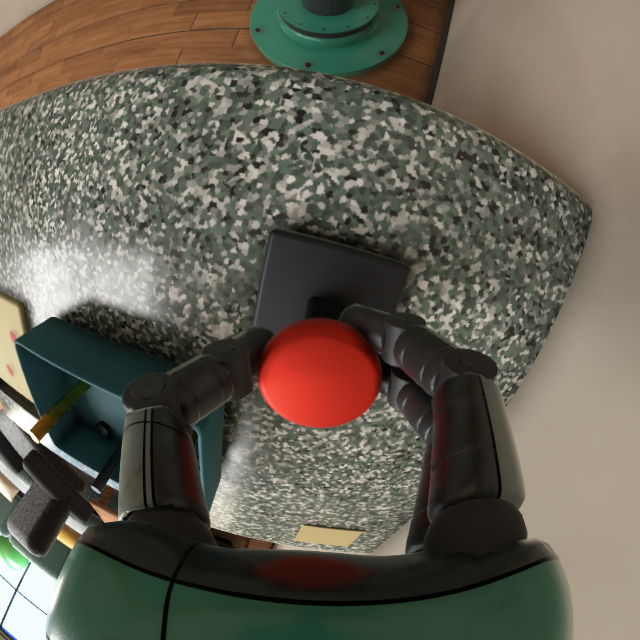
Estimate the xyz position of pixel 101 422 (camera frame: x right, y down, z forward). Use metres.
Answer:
(-0.265, 0.124, 0.256)

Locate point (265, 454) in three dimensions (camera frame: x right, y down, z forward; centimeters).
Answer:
(-5.5, 13.6, 26.0)

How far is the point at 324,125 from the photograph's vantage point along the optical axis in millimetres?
145

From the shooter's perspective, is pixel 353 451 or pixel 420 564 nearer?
pixel 420 564

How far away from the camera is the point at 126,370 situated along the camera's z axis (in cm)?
18.6

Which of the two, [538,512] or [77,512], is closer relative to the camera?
[538,512]

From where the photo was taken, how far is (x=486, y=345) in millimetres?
202

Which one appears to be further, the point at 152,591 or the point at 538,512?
the point at 538,512

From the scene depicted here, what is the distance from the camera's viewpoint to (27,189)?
5.99 inches

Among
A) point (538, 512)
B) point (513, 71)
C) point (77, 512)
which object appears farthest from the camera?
point (77, 512)

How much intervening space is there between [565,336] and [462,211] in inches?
5.53

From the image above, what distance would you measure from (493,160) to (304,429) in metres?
0.263

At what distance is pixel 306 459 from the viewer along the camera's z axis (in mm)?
260

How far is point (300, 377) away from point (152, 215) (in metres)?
0.161

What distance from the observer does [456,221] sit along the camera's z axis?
0.165 m

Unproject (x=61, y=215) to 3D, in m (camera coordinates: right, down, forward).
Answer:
(-0.232, -0.094, 0.166)

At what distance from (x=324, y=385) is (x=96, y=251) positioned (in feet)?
0.714

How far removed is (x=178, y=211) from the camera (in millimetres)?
169

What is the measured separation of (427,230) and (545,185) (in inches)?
4.28

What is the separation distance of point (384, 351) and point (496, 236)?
5.38 inches

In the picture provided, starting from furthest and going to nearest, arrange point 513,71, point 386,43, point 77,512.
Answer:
point 77,512 > point 386,43 > point 513,71

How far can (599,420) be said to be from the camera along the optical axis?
119mm

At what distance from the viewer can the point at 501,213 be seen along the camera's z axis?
0.160 m
